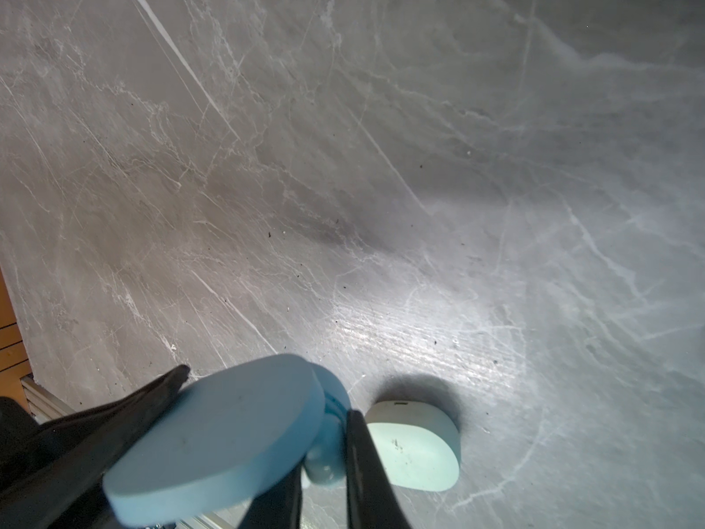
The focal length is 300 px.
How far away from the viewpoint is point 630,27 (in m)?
0.115

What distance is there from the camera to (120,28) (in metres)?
0.200

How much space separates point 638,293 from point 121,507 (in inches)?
7.44

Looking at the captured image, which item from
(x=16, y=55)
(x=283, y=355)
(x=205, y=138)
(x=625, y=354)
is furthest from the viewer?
(x=16, y=55)

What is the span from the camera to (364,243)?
0.572 feet

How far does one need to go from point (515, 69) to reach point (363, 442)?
145 mm

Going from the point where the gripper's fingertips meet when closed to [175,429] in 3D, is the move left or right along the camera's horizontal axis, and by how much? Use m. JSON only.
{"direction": "left", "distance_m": 0.036}

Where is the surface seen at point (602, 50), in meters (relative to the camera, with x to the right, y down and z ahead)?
(0.093, -0.075, 0.119)

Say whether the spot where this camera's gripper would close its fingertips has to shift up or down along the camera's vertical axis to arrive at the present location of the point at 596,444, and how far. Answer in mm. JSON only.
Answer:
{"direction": "down", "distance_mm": 34}

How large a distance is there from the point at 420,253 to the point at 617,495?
0.146 m

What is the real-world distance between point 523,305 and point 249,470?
14.1 centimetres

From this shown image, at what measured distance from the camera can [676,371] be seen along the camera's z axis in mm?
139

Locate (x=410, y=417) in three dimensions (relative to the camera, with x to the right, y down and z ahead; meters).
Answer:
(0.032, 0.081, 0.174)

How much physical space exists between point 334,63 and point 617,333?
179 mm

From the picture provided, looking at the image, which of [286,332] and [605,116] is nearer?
[605,116]

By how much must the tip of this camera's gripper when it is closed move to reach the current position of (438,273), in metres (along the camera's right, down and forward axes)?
(0.055, -0.044, 0.069)

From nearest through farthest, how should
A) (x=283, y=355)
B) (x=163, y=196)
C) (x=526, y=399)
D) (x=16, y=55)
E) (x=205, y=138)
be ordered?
(x=283, y=355) → (x=526, y=399) → (x=205, y=138) → (x=163, y=196) → (x=16, y=55)

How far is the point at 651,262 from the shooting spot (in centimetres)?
13.2

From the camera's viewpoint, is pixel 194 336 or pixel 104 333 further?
pixel 104 333

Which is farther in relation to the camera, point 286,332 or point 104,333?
point 104,333

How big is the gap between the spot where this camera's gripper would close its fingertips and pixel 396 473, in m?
0.111

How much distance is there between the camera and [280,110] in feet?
0.562

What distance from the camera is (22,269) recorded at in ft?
1.237

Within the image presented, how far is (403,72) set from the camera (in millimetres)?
143

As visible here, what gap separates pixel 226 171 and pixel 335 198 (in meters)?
0.085

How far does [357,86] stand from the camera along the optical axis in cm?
15.3

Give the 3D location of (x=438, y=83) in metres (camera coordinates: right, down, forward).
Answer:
(0.039, -0.079, 0.140)
